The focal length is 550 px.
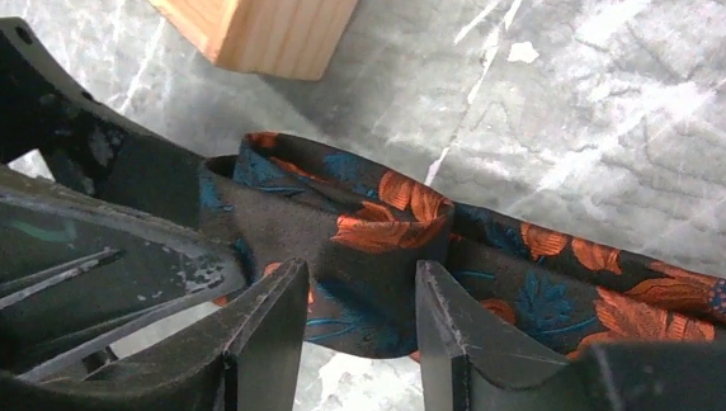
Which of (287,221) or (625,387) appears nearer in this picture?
(625,387)

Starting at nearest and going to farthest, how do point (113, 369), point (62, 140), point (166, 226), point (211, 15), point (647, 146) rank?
point (113, 369) → point (647, 146) → point (166, 226) → point (211, 15) → point (62, 140)

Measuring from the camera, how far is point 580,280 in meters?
0.144

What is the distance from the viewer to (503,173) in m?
0.166

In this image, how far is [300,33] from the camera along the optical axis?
0.610 feet

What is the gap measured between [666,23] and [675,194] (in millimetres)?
43

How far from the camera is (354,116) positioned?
0.657ft

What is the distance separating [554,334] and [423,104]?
83 mm

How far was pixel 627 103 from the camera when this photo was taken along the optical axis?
0.464 feet

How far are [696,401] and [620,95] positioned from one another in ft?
0.422

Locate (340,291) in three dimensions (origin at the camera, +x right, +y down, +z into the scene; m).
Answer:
(-0.006, 0.024, 0.155)

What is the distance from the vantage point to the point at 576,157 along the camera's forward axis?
151 mm

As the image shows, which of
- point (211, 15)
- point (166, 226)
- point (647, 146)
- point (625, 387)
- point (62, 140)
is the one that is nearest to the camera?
point (625, 387)

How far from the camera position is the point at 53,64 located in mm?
221

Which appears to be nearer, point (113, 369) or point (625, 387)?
point (625, 387)

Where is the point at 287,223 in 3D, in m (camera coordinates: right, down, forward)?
(-0.022, 0.005, 0.162)

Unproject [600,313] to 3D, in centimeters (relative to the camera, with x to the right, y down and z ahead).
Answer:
(6.0, 2.7, 13.6)

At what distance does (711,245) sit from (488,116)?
70 mm

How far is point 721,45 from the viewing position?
127 millimetres

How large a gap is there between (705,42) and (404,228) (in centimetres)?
8.7

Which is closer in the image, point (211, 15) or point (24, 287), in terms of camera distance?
point (24, 287)

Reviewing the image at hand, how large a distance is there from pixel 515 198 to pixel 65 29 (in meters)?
0.306

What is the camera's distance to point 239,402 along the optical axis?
8.3cm
